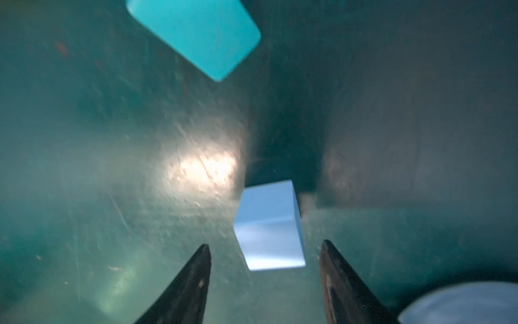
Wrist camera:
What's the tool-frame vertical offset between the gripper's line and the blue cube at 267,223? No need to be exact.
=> Up by 2 centimetres
